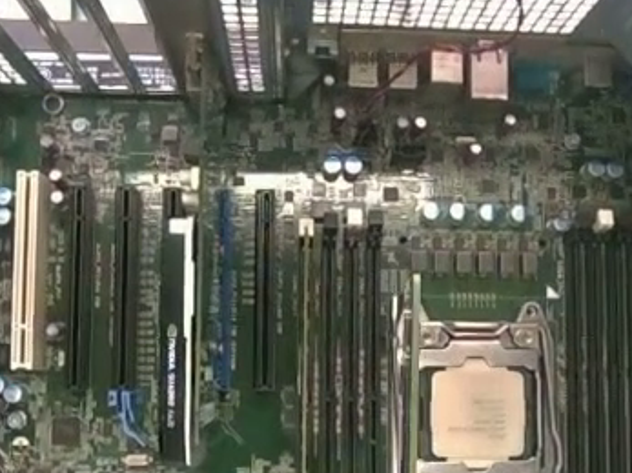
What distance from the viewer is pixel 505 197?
1.113 feet

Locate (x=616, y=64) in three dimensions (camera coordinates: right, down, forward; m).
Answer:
(0.139, -0.079, 0.335)

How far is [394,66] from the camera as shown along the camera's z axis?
0.332 meters

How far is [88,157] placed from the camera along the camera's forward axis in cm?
33.8

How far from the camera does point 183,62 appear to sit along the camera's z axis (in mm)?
305

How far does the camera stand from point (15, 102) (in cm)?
34.1

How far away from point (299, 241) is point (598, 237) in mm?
137

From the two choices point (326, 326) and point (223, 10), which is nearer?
point (223, 10)

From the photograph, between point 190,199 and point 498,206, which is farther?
point 498,206

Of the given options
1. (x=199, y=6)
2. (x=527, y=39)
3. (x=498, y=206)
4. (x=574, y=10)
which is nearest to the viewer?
(x=199, y=6)

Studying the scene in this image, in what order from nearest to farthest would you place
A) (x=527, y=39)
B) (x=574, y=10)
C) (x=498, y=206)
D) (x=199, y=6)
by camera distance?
(x=199, y=6) → (x=574, y=10) → (x=527, y=39) → (x=498, y=206)

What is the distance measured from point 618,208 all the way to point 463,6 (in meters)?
0.120

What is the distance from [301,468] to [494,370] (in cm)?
9.7

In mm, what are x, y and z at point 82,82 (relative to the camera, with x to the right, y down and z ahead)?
(-101, -66, 329)

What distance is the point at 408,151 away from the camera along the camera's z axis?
33.1 centimetres

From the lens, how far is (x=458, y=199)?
339 millimetres

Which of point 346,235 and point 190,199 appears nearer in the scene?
point 190,199

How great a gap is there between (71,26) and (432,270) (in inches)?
6.95

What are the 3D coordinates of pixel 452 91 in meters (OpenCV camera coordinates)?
(0.061, -0.064, 0.327)

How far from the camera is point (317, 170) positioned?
0.339 meters

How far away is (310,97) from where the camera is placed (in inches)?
13.58

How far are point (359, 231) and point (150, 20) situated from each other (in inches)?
4.79

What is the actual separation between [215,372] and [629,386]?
0.624ft
